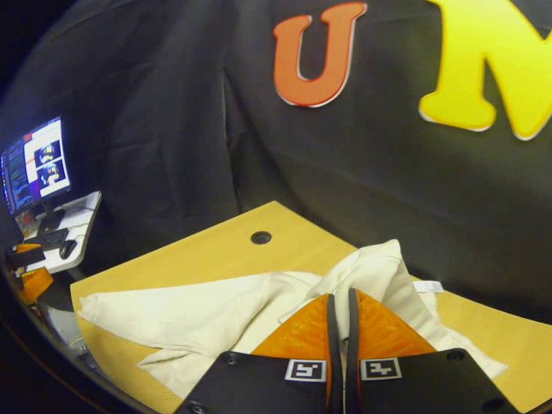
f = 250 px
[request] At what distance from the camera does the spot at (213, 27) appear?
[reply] Roughly 0.677m
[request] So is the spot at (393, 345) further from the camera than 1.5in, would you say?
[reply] Yes
